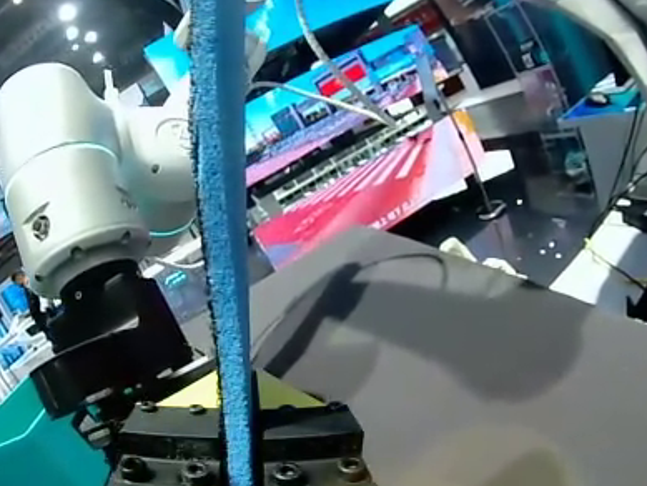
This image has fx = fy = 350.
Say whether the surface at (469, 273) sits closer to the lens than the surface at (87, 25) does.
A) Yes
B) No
A)
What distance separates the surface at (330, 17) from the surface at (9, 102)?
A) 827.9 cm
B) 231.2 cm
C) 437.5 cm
B)
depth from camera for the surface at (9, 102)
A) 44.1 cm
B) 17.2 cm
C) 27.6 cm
B)
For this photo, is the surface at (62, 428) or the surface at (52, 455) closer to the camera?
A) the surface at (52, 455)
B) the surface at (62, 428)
A)
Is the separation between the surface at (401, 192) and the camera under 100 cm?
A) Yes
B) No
B)
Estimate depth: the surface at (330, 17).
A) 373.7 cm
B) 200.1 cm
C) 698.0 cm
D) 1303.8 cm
B)
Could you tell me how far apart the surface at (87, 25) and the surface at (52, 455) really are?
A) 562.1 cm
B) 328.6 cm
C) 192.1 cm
A)
